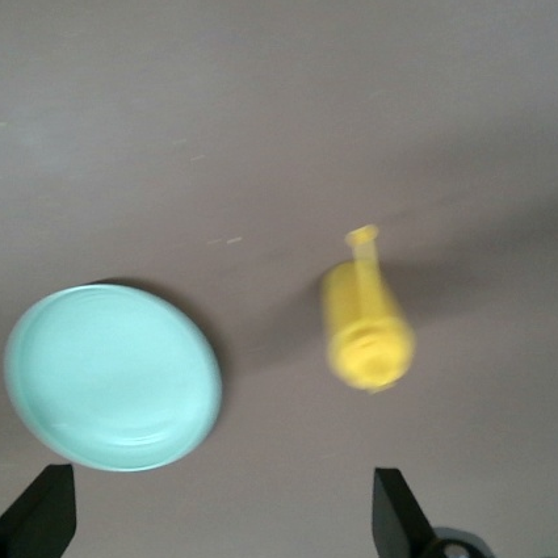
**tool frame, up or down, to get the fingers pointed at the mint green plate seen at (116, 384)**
down

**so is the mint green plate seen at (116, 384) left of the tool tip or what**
yes

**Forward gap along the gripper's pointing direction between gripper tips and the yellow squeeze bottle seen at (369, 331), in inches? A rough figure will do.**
around 6 in

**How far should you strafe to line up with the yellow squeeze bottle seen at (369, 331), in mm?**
79 mm to the right

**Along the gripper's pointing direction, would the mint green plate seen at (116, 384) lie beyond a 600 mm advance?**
no

